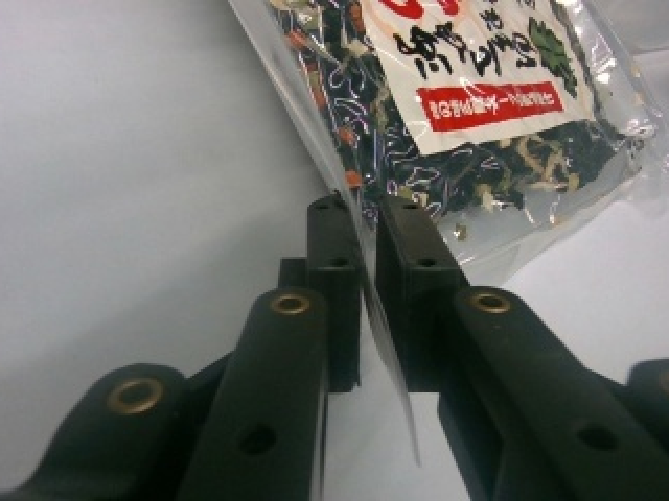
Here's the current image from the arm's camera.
Does the bag at pixel x=473, y=94 fall at a range of less than 0.06 m from the camera?
Answer:
no
